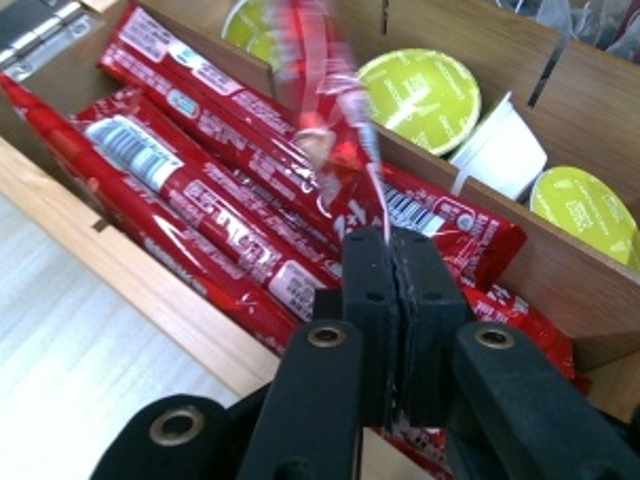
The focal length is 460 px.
i need the depth for the small white cup at (501, 151)
Use a full sentence.
The camera is separated from the small white cup at (501, 151) by 15.7 centimetres.
how far away is the point at (81, 28) from the camera in this shot
Use a full sentence.
The point at (81, 28) has a depth from the camera of 17.0 centimetres.
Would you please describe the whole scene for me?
A black gripper holds a red packet above a wooden box with compartments. More long red packets lie in the nearer compartment, while small containers with green lids sit in the one behind it. A pale surface is visible at the lower left.
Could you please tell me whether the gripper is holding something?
Yes, a red packet.
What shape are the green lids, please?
Round.
Can you see whether the point at (193, 326) or the point at (222, 62) is farther from the camera? Use a full sentence.
Given the point at (193, 326) and the point at (222, 62), the farther one from the lens is the point at (222, 62).
